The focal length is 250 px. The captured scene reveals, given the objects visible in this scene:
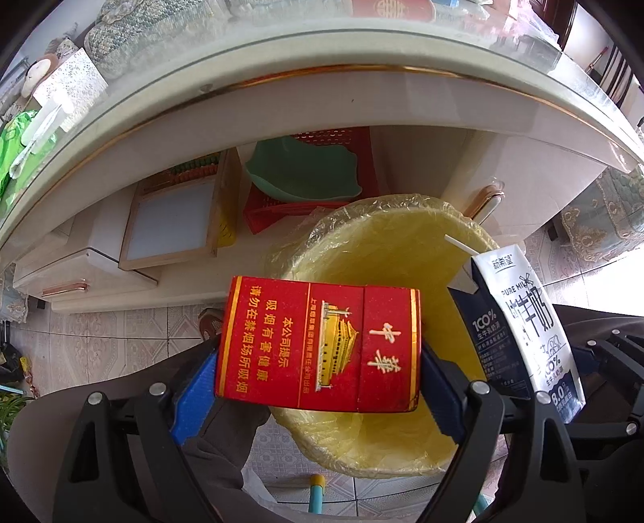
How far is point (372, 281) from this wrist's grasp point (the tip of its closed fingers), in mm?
261

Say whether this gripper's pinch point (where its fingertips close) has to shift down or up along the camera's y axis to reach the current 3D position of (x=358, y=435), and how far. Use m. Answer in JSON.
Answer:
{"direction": "down", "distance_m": 0.127}

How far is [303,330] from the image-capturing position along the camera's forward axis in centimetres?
10.0

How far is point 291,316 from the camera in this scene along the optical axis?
0.10 m

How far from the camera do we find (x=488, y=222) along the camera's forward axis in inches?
11.34

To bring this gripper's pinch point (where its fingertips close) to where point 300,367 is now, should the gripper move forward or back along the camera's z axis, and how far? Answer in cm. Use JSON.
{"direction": "back", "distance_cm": 3.7}

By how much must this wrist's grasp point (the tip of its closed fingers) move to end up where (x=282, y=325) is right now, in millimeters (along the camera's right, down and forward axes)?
(-15, -12, -29)

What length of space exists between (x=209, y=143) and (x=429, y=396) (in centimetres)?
15.1

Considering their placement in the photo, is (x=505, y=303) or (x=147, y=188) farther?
(x=147, y=188)

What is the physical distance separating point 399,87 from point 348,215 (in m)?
0.14

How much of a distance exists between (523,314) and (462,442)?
3.91 inches

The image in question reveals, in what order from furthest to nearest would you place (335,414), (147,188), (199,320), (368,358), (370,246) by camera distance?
(199,320) > (147,188) > (370,246) > (335,414) > (368,358)

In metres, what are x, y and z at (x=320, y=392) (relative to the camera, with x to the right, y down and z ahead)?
(0.001, 0.048, 0.090)

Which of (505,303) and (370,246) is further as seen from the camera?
(370,246)

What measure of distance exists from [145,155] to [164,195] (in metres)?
0.33

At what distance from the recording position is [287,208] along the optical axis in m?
0.34

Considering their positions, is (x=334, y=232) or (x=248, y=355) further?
(x=334, y=232)

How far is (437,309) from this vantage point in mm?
332

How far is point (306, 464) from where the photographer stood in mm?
401

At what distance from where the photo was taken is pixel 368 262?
30.8cm

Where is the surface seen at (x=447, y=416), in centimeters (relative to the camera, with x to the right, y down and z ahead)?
(4.5, 5.0, 6.6)

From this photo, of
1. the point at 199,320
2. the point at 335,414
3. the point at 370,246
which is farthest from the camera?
the point at 199,320

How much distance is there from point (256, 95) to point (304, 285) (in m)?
0.08

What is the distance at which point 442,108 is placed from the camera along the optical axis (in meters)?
0.09

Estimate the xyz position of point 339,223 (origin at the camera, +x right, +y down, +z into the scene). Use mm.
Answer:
(18, -42, 214)

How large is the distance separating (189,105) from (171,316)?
568mm

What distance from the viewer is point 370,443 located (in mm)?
196
